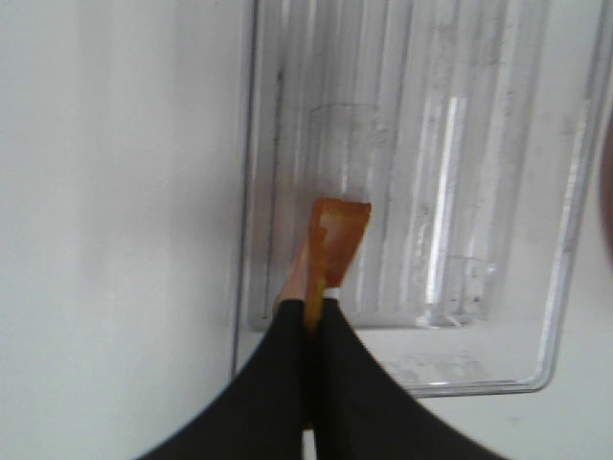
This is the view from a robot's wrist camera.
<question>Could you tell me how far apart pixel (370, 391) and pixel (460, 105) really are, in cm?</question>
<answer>About 17.4 cm apart.</answer>
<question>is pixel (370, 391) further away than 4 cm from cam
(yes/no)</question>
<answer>Yes</answer>
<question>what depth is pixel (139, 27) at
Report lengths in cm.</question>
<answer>Somewhere near 19.0 cm.</answer>
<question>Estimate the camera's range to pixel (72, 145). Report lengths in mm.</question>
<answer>193 mm.</answer>
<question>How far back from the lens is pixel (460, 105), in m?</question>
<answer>Estimated at 0.221 m.</answer>
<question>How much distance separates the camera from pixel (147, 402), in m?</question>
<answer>The depth is 0.217 m.</answer>
